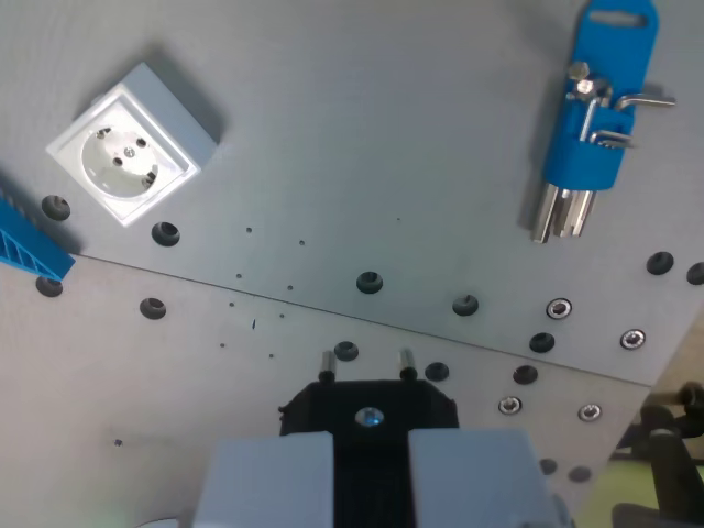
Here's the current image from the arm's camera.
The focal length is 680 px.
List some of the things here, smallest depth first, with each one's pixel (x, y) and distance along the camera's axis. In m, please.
- blue hex key set: [615, 40]; 0.380 m
- white power socket: [136, 144]; 0.381 m
- blue plastic part: [620, 55]; 0.383 m
- blue plastic part: [22, 245]; 0.413 m

